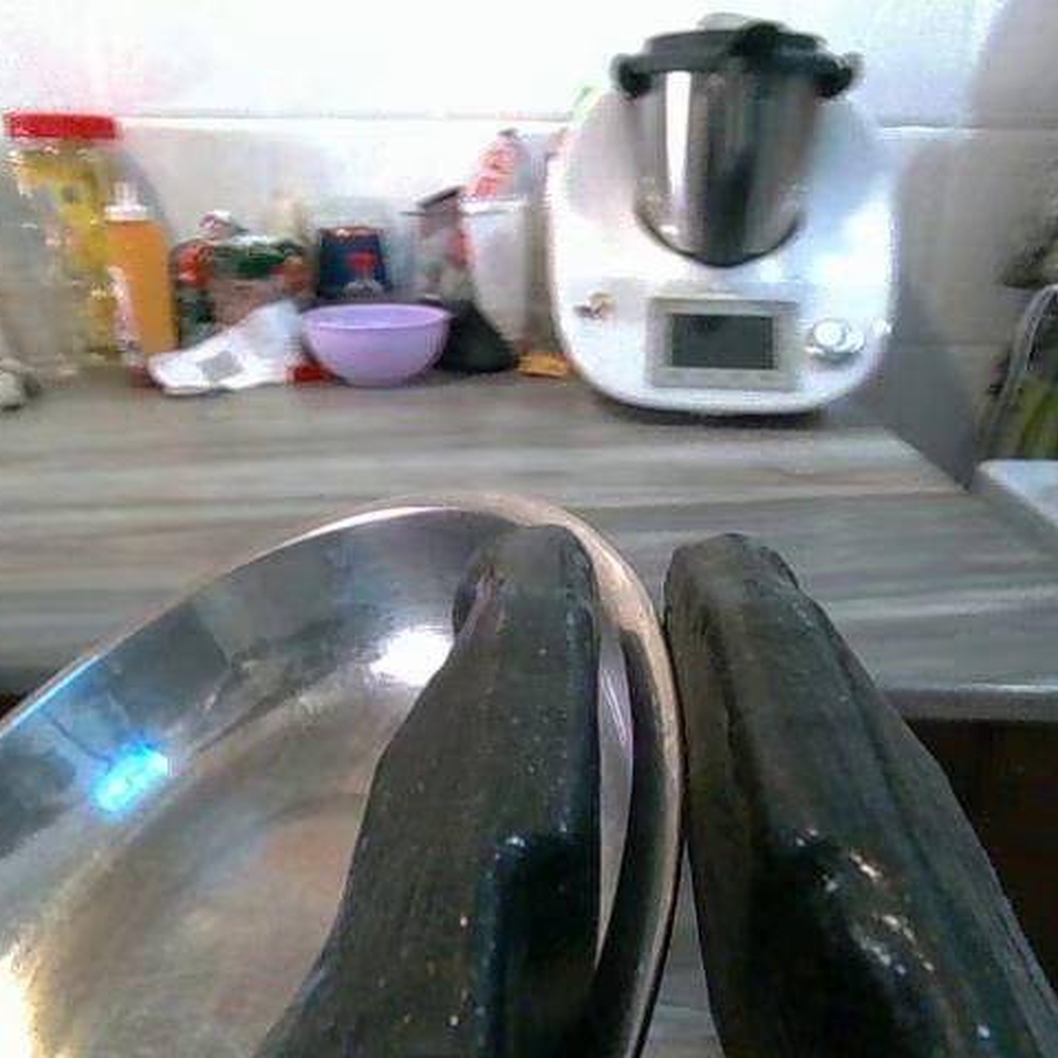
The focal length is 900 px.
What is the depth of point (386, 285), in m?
0.93
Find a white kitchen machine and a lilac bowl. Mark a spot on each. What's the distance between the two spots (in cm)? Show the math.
White kitchen machine: at (719, 219), depth ≈ 72.3 cm
Lilac bowl: at (375, 340), depth ≈ 79.7 cm
Difference in the image plane ≈ 30.3 cm
Depth difference = 79.7 − 72.3 = 7.4 cm
Distance = √(difference in the image plane² + depth difference²) = √(30.3² + 7.4²) = 31.2 cm
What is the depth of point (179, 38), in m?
0.88
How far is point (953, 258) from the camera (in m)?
0.94
